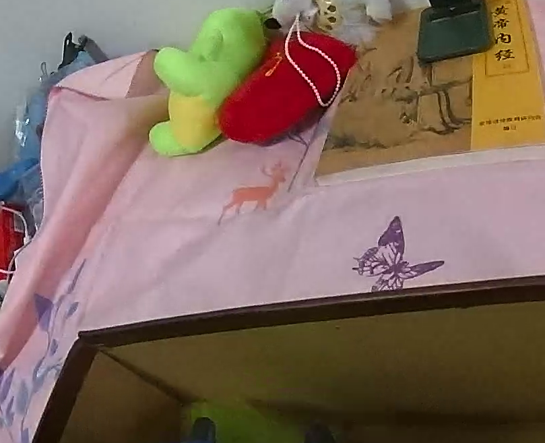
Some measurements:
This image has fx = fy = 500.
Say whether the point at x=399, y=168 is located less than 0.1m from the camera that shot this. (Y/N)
N.
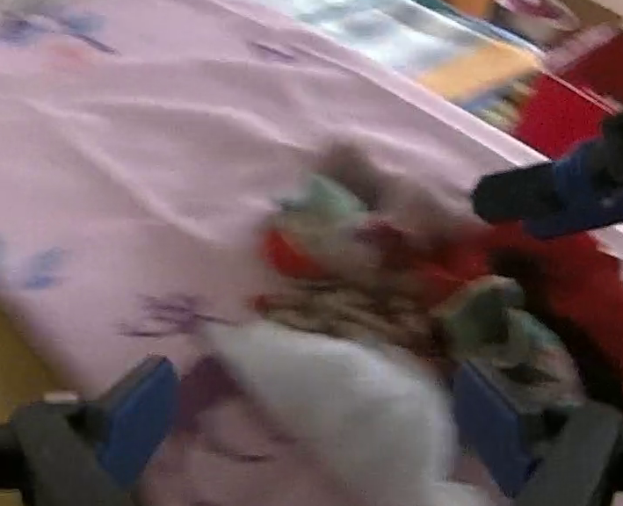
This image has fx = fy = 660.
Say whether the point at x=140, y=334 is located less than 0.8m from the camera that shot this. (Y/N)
Y.
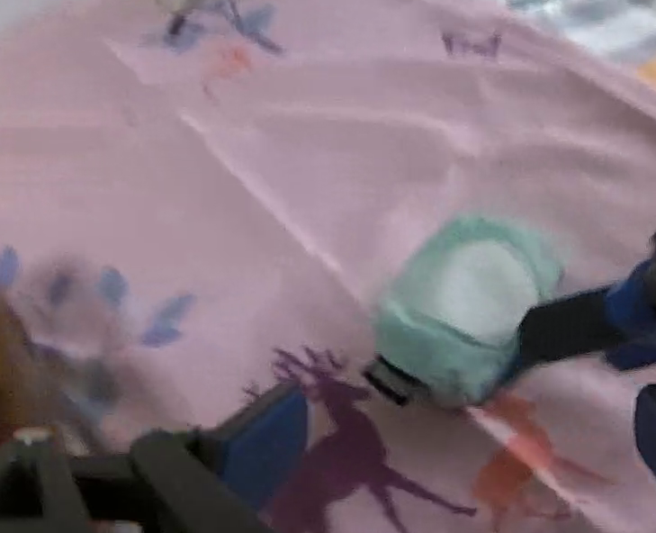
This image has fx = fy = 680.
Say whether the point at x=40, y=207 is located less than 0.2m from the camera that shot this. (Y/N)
N.
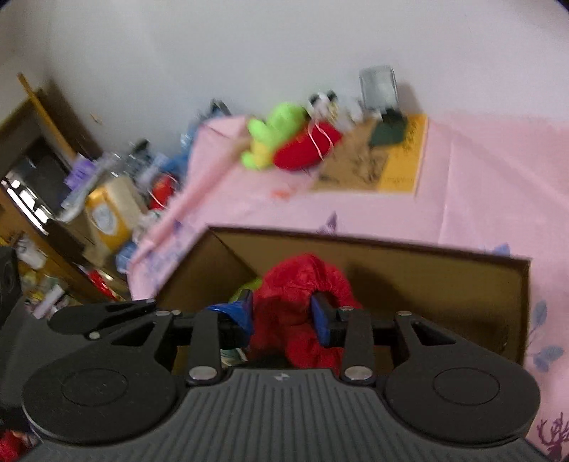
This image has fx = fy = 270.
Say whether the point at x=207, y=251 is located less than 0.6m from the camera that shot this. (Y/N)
Y.
